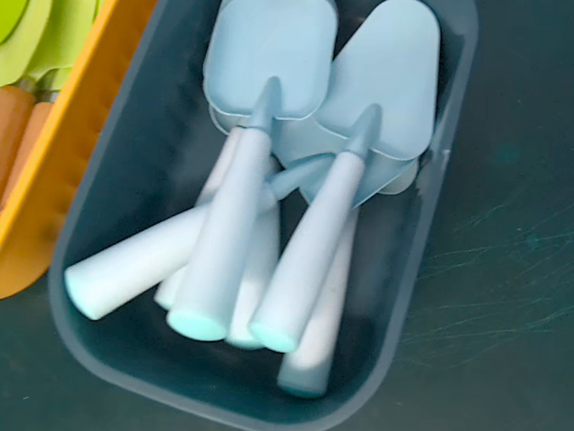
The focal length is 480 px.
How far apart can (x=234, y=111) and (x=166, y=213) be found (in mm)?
71

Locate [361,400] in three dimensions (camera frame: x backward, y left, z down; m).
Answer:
(-0.212, -0.035, 0.077)

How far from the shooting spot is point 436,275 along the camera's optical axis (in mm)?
282

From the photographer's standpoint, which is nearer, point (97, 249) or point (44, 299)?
point (97, 249)

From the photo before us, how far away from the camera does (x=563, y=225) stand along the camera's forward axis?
0.276 m

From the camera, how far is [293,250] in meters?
0.247

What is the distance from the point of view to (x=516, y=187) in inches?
11.25

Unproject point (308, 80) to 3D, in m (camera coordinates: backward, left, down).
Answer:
(-0.276, -0.014, -0.071)

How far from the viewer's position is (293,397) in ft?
0.833

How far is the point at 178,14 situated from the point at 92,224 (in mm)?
114

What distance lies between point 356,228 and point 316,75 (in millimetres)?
86

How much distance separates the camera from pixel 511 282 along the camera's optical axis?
0.898ft

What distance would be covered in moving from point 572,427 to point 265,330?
0.184m

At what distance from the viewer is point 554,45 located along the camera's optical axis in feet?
0.992

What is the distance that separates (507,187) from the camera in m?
0.287

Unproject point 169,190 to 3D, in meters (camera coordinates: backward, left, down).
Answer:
(-0.308, 0.067, -0.014)

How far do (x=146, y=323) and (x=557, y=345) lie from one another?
0.238 metres

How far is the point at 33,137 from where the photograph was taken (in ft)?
1.005

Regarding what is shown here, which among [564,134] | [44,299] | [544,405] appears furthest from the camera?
[44,299]

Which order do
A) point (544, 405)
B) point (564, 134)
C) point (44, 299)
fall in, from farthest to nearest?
point (44, 299) > point (564, 134) > point (544, 405)

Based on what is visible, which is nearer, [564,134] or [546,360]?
[546,360]

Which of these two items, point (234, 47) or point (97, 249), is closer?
point (97, 249)

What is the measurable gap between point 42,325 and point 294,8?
22.8cm
